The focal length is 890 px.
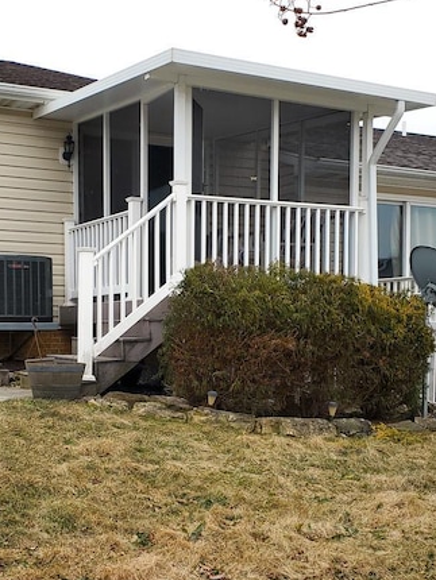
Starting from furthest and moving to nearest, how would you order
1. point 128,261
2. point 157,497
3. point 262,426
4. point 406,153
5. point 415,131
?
1. point 415,131
2. point 406,153
3. point 128,261
4. point 262,426
5. point 157,497

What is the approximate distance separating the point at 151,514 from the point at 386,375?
400 cm

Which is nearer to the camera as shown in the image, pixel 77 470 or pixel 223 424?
pixel 77 470

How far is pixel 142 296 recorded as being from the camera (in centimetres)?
944

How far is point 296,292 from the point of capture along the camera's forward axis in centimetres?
803

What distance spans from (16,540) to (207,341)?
153 inches

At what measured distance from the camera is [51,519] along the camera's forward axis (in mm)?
4409

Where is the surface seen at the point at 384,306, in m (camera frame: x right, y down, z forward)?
(1.50, 0.16, 8.22)

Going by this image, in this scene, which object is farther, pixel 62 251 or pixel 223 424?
pixel 62 251

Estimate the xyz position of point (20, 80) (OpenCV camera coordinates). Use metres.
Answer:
(-2.54, -2.69, 11.65)

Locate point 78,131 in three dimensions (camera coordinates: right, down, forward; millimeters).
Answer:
(-1784, -2018, 11569)

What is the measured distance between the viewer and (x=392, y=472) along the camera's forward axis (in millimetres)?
6093

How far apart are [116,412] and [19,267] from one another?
11.3ft

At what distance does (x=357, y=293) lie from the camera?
8.16 m

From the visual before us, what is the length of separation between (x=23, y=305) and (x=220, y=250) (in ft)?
7.83

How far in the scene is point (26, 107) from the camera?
11.2m

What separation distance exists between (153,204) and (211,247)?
200 centimetres

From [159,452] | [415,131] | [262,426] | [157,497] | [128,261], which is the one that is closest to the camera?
[157,497]

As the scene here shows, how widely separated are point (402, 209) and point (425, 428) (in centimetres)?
768

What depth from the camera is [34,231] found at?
11.3m

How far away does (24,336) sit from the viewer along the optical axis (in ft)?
36.2

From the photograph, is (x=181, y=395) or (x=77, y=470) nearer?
(x=77, y=470)

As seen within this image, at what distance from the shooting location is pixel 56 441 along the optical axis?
237 inches
